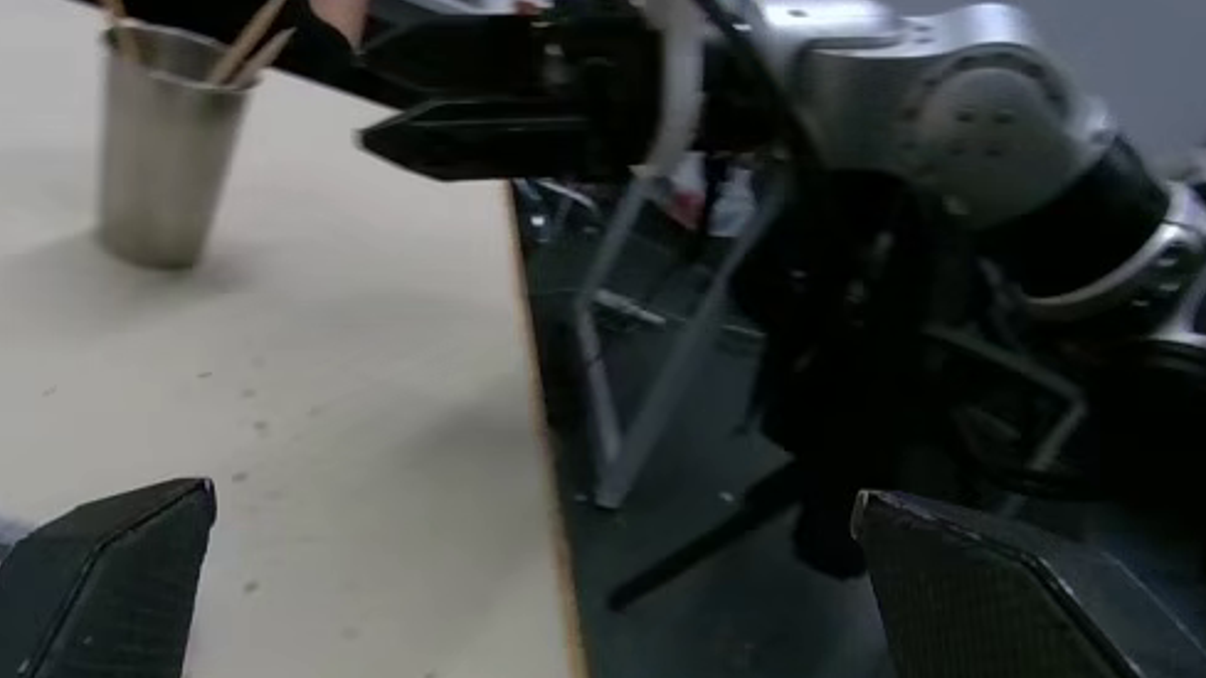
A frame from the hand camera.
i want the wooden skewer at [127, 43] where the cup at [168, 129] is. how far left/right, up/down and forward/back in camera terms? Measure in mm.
16 mm to the right, 33 mm down, 4 mm forward
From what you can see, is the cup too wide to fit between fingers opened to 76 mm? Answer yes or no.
no
